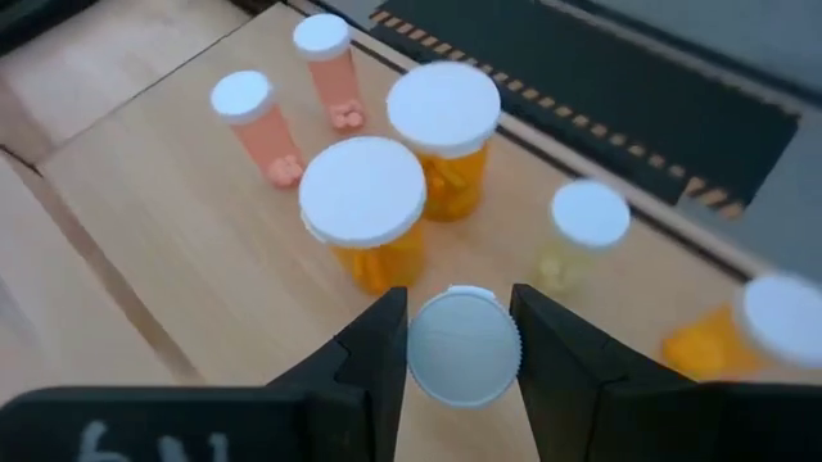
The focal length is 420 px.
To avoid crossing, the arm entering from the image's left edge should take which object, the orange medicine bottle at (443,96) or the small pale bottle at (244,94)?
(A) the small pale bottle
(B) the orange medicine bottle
A
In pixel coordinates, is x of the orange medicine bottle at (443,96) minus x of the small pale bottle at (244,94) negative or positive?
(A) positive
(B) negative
A
